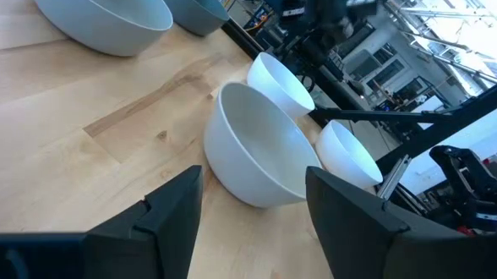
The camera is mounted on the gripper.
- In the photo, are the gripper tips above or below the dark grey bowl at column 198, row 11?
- The gripper tips appear below the dark grey bowl at column 198, row 11 in the photo.
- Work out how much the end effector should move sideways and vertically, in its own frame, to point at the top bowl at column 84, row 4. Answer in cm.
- To line the gripper up with the top bowl at column 84, row 4 in its own frame, it should move 13.5 cm left and 7.6 cm up.
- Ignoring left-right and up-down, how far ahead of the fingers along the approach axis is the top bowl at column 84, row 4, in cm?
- The fingertips would come level with the top bowl at column 84, row 4 after a forward move of 15.6 cm.
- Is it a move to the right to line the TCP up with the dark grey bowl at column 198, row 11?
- nope
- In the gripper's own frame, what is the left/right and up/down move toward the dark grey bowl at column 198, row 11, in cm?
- The sideways and vertical offset from the gripper's axis to the dark grey bowl at column 198, row 11 is 6.4 cm left and 8.5 cm up.
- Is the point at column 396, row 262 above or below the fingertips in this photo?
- In the photo, the point at column 396, row 262 is below the fingertips.
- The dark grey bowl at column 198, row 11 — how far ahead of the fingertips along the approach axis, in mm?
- The approach depth from the fingertips to the dark grey bowl at column 198, row 11 is about 395 mm.
